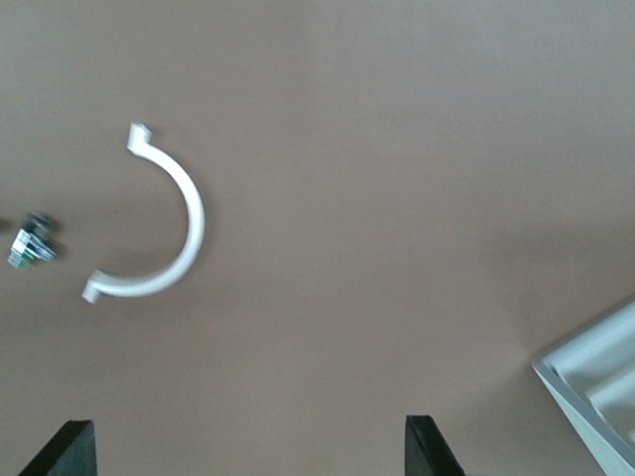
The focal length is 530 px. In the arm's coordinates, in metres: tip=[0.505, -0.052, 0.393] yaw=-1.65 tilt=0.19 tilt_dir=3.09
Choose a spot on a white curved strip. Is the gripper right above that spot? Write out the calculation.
White curved strip: at (102, 284)
Spot straight below the gripper: (274, 186)
Gap right in the picture ≈ -0.188 m
Gap up in the picture ≈ -0.101 m
Picture right, in the arm's axes = (cos(yaw), sin(yaw)) = (cos(-1.65), sin(-1.65)) = (-0.079, -0.997)
Picture up, in the arm's axes = (-sin(yaw), cos(yaw)) = (0.997, -0.079)
Move = gap right × picture right + gap up × picture up = -0.188 × (-0.079, -0.997) + (-0.101) × (0.997, -0.079) = (-0.086, 0.195) m
Target = tip + move = (0.505, -0.052) + (-0.086, 0.195) = (0.419, 0.143) m
Length of the move = √((-0.086)² + 0.195²) = 0.213 m
Lined up (within 0.02 m)? 0.213 ≥ 0.02, so no
